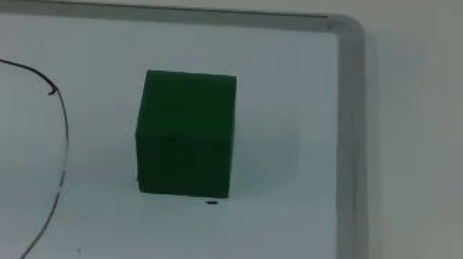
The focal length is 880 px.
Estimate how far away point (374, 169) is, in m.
0.51
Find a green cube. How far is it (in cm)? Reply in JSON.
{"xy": [183, 135], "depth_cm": 45.3}
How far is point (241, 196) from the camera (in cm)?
49.0
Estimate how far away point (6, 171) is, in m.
0.50
